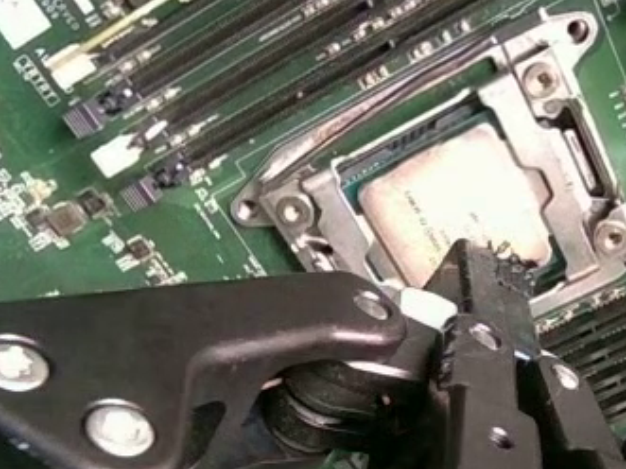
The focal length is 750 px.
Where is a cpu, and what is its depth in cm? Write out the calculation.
Pixel: (456, 203)
Edge pixels: (389, 255), (531, 184)
Size in the image = √((531 − 389)² + (255 − 184)²) = 159 px
True size ≈ 4.1 cm
Distance from the camera = focal length × true size ÷ size in the image = 750 × 4.1 ÷ 159 = 19.3 cm
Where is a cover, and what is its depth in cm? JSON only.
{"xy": [570, 163], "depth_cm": 18.9}
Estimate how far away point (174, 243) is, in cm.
20.4
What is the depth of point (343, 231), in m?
0.195
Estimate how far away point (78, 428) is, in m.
0.070
